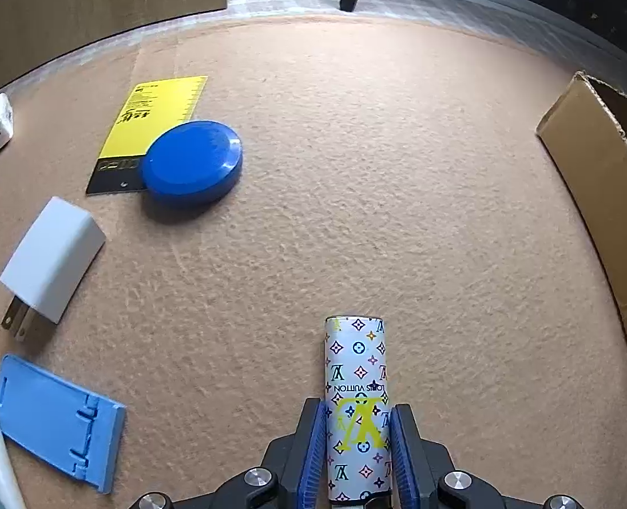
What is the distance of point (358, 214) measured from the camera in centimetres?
16.1

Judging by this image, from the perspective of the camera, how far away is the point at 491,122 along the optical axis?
0.701 feet

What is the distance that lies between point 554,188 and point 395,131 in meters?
0.112

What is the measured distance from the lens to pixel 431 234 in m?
0.160

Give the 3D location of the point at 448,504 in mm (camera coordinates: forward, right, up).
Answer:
(63, 31, -57)

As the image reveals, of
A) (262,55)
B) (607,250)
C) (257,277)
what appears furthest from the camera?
(262,55)

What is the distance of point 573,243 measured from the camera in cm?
17.2

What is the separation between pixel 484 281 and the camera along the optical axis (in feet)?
0.496

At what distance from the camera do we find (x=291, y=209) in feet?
0.523

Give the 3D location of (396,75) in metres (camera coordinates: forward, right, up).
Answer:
(0.225, 0.054, 0.131)

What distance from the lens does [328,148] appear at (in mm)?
180

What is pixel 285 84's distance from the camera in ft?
0.674

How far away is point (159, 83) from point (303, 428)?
0.734 feet

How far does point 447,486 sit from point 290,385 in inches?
2.77

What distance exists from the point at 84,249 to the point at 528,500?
221 mm

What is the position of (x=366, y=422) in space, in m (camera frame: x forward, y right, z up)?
(0.108, 0.017, -0.056)

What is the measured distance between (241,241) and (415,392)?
0.311 ft

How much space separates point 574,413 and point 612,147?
15.9 centimetres

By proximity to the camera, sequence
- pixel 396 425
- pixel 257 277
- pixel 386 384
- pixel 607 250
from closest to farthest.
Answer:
pixel 396 425 < pixel 386 384 < pixel 257 277 < pixel 607 250

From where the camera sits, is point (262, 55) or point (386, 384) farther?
point (262, 55)

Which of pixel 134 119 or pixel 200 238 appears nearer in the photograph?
pixel 200 238

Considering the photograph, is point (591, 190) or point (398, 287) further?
point (591, 190)

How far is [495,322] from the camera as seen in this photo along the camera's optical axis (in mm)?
142
